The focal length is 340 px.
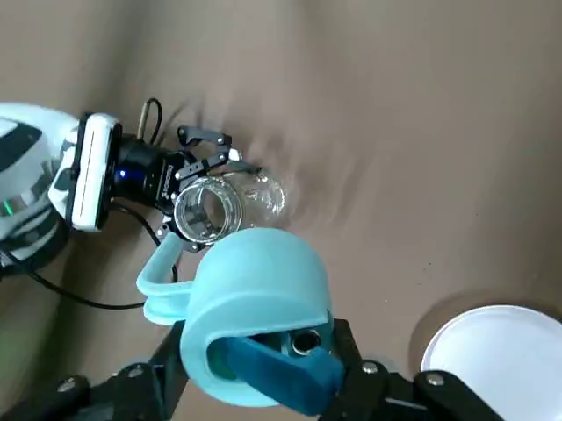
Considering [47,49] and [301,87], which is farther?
[47,49]

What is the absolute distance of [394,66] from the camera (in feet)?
1.359

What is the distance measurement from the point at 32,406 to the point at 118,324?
0.494 meters

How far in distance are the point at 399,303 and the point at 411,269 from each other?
46 mm

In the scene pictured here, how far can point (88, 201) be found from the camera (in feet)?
1.167

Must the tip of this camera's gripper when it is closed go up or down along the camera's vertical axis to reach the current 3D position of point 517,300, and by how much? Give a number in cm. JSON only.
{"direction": "down", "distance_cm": 5.1}

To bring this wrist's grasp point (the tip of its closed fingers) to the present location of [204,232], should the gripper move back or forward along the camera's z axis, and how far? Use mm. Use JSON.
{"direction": "forward", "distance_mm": 184}

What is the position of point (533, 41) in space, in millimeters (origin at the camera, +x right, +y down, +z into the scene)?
(281, -191, 378)

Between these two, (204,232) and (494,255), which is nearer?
(204,232)

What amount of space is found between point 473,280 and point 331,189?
0.205m

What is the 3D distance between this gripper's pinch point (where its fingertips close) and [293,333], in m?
0.041

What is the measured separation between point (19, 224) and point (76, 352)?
0.274 meters

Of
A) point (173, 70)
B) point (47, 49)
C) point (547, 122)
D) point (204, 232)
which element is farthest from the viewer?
point (47, 49)

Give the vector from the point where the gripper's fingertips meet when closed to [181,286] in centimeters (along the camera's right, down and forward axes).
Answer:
(-3.9, -2.0, 0.4)

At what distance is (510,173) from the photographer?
39.4 centimetres

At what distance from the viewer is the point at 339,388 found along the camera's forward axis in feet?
0.342

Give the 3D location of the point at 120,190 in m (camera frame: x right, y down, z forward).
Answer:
(-0.198, -0.026, 0.416)

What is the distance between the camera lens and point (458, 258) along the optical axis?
1.356 feet

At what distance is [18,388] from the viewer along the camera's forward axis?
0.586 metres

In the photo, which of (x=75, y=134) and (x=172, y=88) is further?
(x=172, y=88)

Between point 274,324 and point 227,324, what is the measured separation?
0.052 ft

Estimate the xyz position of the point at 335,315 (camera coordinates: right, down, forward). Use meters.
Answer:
(0.071, 0.138, 0.454)

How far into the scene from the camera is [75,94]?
0.519m

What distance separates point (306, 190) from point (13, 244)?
35.5 cm

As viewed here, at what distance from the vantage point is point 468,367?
1.361ft

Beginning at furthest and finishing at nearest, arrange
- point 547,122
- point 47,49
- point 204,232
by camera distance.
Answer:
1. point 47,49
2. point 547,122
3. point 204,232

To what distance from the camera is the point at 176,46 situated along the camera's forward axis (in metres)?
0.476
